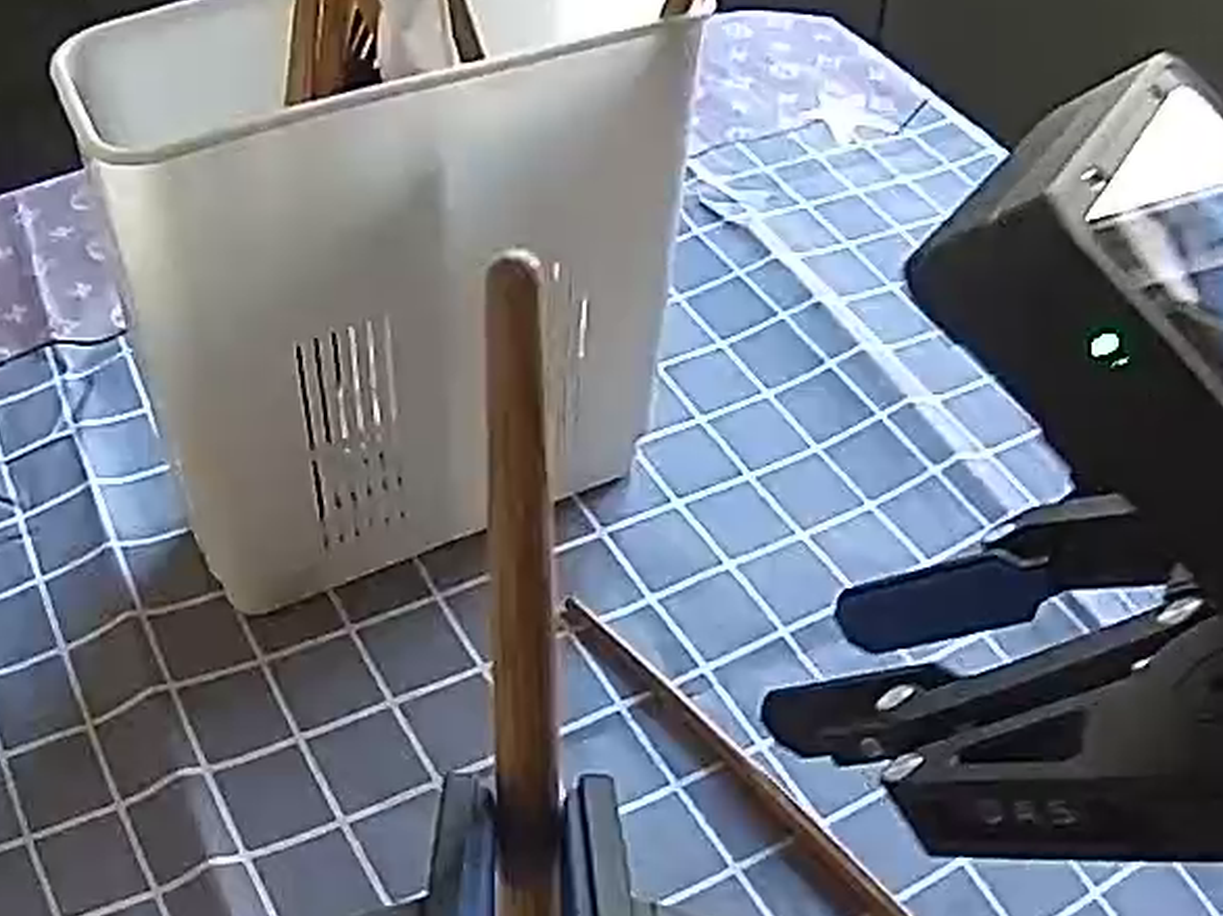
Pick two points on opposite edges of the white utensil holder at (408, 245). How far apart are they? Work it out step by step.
Actual span ≈ 13.6 cm
Edges: (130, 334), (684, 169)
Apparent span = √((684 - 130)² + (334 - 169)²) = 578 px
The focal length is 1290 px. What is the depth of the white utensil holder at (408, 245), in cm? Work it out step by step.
Distance = focal length × actual span / apparent span = 1290 × 13.6 / 578 = 30.4 cm
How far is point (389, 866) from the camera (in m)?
0.31
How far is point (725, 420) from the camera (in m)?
0.41
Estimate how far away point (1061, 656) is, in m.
0.21
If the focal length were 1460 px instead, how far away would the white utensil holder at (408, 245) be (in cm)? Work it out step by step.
Distance = focal length × actual span / apparent span = 1460 × 13.6 / 578 = 34.4 cm
